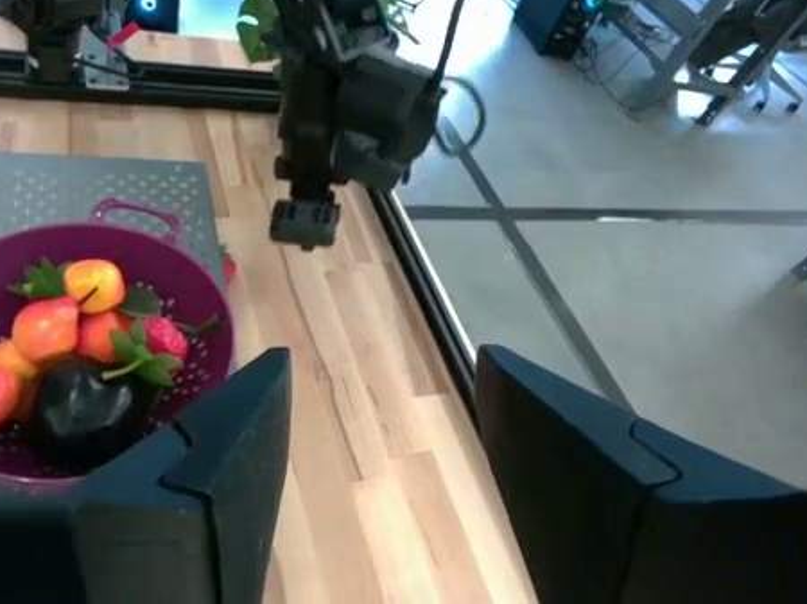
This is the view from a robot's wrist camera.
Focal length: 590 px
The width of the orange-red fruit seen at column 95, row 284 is 2.9 cm.
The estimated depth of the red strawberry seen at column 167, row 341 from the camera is 29.2 cm.
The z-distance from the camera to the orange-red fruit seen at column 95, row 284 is 30.1 cm.
